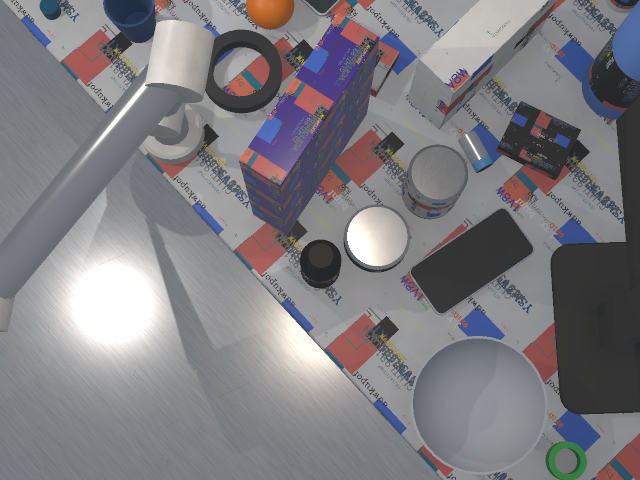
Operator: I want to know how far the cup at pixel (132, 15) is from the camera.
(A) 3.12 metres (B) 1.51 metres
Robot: B
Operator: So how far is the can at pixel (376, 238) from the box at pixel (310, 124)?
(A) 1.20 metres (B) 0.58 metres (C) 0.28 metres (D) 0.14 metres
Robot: C
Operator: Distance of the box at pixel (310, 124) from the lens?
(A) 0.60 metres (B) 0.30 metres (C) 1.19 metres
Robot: C
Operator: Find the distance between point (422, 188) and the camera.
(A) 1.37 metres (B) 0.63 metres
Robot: A
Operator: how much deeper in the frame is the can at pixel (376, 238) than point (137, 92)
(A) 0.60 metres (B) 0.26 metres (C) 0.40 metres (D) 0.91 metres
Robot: B
